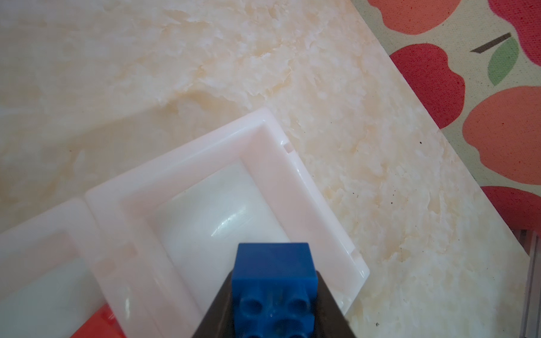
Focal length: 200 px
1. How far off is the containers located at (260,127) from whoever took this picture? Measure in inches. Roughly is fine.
About 6 inches.
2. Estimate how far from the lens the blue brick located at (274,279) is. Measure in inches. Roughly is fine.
About 3 inches.
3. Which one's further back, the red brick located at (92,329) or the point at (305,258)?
The red brick located at (92,329).
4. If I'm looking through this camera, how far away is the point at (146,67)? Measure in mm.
About 207 millimeters.
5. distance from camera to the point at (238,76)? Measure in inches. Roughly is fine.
About 10 inches.
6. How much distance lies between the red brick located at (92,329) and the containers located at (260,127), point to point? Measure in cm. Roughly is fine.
About 16 centimeters.
